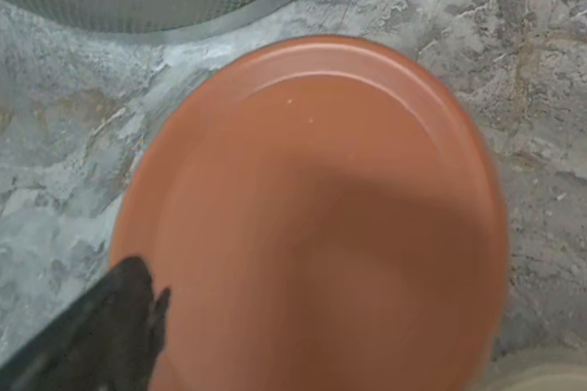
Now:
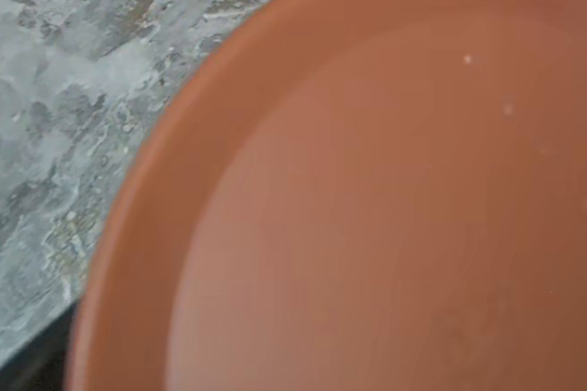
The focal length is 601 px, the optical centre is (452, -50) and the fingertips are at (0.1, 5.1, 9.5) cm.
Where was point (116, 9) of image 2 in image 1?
[106, 175]
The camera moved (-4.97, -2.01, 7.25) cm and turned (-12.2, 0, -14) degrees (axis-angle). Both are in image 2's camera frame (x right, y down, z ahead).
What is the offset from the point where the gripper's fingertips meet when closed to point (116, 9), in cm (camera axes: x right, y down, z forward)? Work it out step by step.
Match in image 1: (106, 175)
Lens distortion: small, but non-square pixels can throw off triangulation
Depth ≈ 18.0 cm
Right of the camera = (x − centre x) × depth / focal length = (116 − 452) × 18.0 / 601 = -10.1 cm
Down from the camera = (y − centre y) × depth / focal length = (9 − (-50)) × 18.0 / 601 = 1.8 cm
Offset = (right, down, depth) − fingertips = (-10.1, 1.8, 18.0) − (0.1, 5.1, 9.5) = (-10.2, -3.3, 8.5) cm
Between the fingers? no
